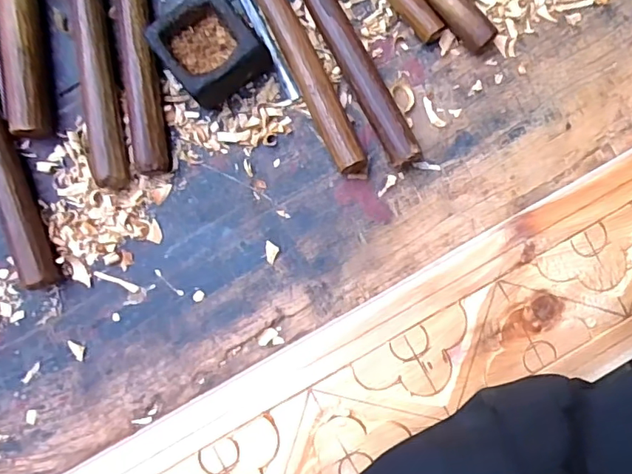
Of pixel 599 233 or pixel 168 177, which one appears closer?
pixel 599 233

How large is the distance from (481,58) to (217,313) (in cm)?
21.2

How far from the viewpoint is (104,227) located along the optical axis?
30.9 centimetres

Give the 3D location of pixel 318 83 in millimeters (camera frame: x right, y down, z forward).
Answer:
(2, -84, 287)

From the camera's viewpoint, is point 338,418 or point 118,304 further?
point 118,304

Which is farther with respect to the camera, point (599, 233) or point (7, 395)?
point (7, 395)

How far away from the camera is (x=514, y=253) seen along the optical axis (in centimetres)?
26.8

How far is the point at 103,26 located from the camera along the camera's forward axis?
30.1 cm

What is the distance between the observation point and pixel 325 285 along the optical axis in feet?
0.995

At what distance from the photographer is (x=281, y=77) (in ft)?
0.996

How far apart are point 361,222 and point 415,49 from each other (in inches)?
4.16

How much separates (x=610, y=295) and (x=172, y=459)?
24.6 cm

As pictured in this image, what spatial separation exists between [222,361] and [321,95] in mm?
159

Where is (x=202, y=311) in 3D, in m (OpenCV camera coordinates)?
(-0.063, 0.042, 0.308)

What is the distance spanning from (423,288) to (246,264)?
0.336 ft

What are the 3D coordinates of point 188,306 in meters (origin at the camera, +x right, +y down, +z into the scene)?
(-0.071, 0.039, 0.310)

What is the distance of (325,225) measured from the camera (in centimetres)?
30.3

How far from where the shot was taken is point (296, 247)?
11.96 inches

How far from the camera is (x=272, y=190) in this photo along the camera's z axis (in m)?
0.306

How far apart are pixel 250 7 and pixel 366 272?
16.4 centimetres

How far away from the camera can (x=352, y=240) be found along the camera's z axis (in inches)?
11.91
